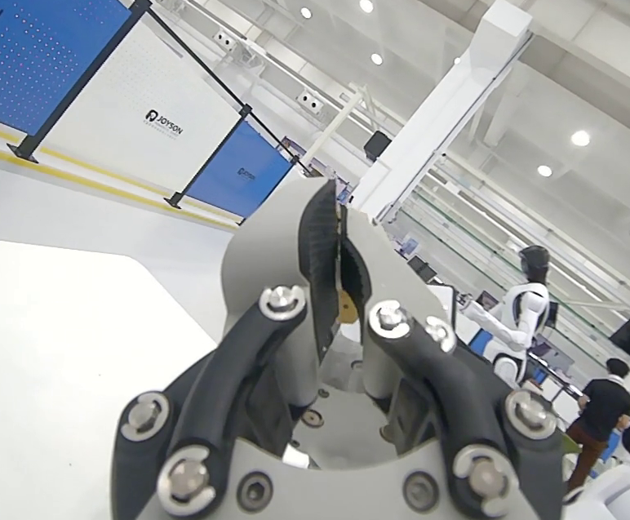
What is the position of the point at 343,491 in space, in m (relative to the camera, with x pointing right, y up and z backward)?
(0.005, -0.042, -0.074)

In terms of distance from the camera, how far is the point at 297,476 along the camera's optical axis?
0.077 meters

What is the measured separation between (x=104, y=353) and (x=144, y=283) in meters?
0.212

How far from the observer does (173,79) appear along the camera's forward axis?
2.839 m

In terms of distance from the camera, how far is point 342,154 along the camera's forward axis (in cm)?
701.3

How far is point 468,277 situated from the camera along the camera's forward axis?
7401 mm

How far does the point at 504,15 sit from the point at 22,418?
5.923m

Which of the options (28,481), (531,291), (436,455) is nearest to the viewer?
(436,455)

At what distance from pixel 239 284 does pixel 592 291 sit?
8.481 metres

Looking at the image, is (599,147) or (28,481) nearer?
(28,481)

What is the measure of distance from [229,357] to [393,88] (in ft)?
27.155

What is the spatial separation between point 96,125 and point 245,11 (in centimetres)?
648.4

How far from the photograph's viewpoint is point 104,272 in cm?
64.4

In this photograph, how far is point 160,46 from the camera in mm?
2601

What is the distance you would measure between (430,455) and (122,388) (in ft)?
1.571

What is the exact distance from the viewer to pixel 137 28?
237.1 cm

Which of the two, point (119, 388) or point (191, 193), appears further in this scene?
point (191, 193)

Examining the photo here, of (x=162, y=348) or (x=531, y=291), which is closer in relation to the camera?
(x=162, y=348)

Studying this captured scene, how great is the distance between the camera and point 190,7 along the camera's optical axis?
7396 mm

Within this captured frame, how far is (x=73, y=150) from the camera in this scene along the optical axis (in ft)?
8.598

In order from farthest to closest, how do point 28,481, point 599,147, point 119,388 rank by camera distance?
1. point 599,147
2. point 119,388
3. point 28,481

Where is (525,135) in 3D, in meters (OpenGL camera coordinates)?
(3.907, 2.288, -6.709)

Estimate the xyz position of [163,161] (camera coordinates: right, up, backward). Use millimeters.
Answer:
(-1267, 826, -3299)
